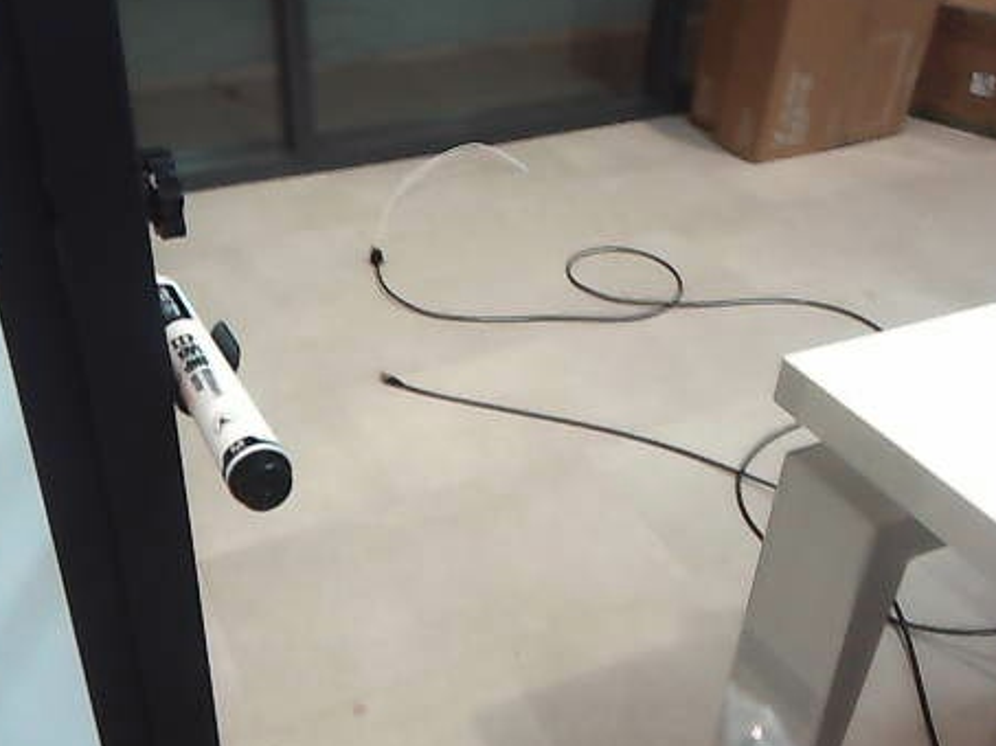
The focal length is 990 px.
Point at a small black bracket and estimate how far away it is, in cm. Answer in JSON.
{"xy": [165, 194], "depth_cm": 24.3}
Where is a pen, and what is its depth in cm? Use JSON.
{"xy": [224, 422], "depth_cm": 23.7}
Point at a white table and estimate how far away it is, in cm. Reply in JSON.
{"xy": [970, 426], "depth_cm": 41.0}
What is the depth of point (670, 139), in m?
2.726
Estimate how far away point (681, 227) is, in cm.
227.8
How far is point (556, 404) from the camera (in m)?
1.681
